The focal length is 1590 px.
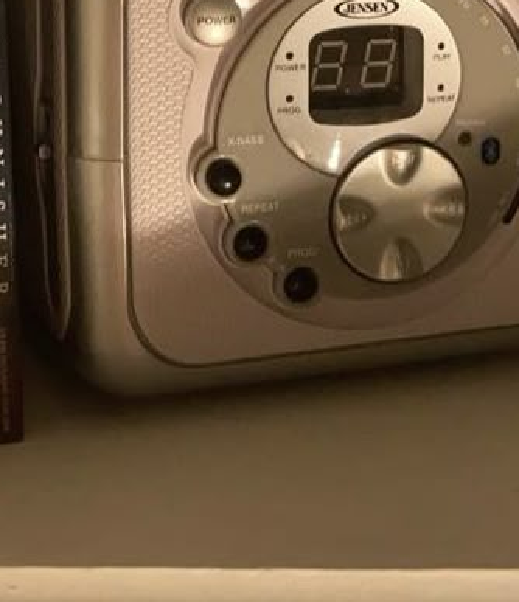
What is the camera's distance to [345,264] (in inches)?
20.7

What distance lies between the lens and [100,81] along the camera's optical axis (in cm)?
48

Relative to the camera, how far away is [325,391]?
552 mm

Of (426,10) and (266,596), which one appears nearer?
(266,596)

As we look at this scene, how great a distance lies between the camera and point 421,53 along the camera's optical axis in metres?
0.52

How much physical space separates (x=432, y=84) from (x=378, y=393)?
108mm

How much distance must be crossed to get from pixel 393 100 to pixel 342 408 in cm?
10

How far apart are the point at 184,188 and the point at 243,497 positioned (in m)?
0.10

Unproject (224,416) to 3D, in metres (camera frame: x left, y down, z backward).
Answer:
(0.01, 0.04, -0.53)

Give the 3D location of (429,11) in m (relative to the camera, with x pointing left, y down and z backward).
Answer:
(-0.06, -0.09, -0.52)

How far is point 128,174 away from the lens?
0.49 meters

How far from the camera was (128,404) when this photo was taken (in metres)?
0.54

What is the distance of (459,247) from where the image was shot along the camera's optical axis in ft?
1.77

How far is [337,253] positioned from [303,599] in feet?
0.44

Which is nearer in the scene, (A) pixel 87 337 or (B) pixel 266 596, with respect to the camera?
(B) pixel 266 596

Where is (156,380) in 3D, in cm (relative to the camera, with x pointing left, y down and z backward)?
(3, 3, -52)

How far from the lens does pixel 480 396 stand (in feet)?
1.81

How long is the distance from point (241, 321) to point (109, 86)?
0.30 feet

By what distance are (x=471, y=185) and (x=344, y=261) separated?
0.05 m

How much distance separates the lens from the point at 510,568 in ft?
1.42
